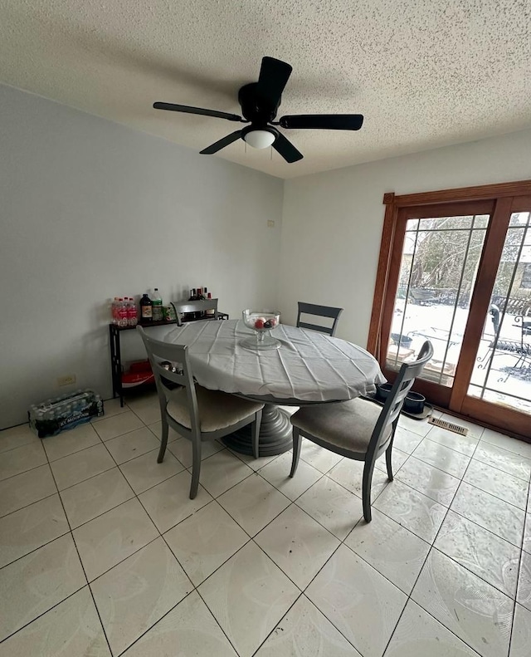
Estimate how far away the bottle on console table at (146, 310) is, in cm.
250.8
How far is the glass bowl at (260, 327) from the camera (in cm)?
185.1
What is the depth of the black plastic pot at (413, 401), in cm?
254.5
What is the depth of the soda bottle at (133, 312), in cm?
245.5
